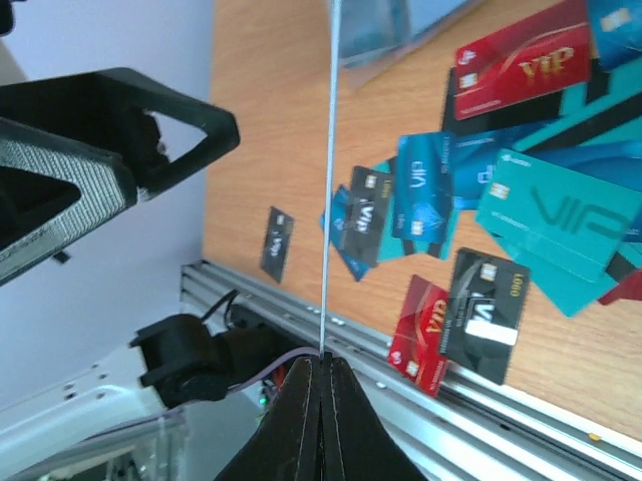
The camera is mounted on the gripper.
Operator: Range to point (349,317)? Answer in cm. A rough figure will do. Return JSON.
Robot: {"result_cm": 39}
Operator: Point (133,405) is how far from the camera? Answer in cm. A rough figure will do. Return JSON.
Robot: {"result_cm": 37}
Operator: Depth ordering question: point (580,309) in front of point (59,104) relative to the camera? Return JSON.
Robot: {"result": false}
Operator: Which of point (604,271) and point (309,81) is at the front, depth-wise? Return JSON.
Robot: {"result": "point (604,271)"}
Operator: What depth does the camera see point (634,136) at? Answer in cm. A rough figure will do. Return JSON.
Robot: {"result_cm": 20}
